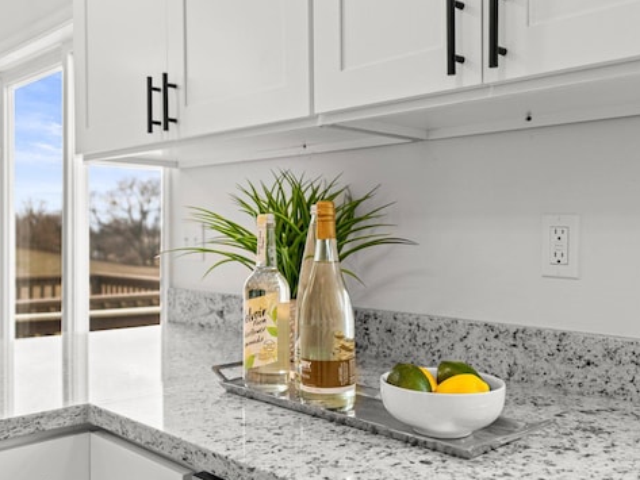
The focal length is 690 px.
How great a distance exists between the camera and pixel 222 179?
2.14 metres

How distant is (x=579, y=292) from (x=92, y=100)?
1341 mm

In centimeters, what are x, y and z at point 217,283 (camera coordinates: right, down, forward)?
(-32, 14, 217)

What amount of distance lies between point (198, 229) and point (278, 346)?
3.42 ft

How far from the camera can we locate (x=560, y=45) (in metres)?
0.92

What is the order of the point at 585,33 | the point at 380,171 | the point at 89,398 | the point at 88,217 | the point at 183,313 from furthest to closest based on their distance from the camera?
the point at 88,217 > the point at 183,313 > the point at 380,171 > the point at 89,398 > the point at 585,33

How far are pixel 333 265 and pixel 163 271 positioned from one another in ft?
4.42

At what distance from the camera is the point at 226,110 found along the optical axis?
1.46m

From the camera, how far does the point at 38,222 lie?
327 cm

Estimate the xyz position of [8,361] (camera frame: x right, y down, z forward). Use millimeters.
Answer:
(-719, 281, 1593)

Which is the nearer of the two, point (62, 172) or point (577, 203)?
point (577, 203)

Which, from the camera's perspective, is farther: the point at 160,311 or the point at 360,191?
the point at 160,311

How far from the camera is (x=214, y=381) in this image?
139 cm

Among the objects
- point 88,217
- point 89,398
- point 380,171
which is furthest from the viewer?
point 88,217

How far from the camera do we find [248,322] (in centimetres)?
128

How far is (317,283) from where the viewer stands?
1167mm

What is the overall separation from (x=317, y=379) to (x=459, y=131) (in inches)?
25.1

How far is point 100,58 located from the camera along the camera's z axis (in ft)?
6.03

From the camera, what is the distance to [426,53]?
108 centimetres

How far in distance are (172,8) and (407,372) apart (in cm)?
106

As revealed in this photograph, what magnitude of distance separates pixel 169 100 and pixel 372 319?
70 cm

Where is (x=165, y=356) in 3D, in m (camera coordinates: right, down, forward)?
(-0.38, 0.28, 1.68)

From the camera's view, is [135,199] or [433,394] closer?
[433,394]
